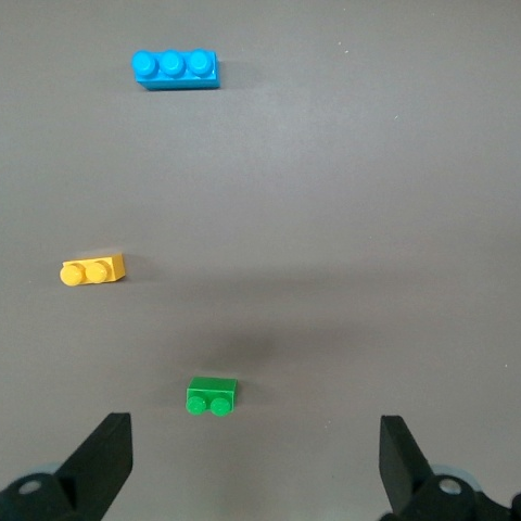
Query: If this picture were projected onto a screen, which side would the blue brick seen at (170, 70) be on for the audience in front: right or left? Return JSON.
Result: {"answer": "left"}
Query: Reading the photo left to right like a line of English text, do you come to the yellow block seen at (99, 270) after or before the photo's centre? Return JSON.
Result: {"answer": "before"}
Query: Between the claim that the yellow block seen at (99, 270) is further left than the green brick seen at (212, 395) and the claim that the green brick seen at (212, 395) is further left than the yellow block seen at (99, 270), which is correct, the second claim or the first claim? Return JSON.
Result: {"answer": "the first claim"}
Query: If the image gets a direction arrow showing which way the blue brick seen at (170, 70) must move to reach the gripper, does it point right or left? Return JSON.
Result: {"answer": "right"}
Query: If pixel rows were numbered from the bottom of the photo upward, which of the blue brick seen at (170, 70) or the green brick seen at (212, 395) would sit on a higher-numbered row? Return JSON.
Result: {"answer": "the blue brick"}
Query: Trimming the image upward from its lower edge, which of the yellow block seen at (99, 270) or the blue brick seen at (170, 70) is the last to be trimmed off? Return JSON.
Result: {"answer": "the blue brick"}
